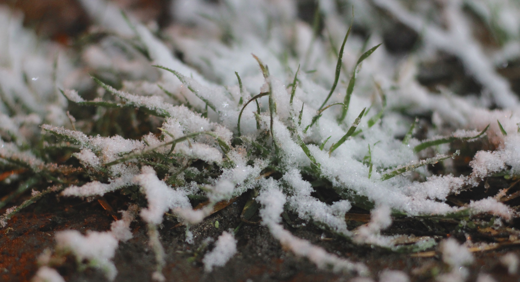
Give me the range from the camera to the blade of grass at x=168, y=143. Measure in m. Somewhere near 0.092 m.
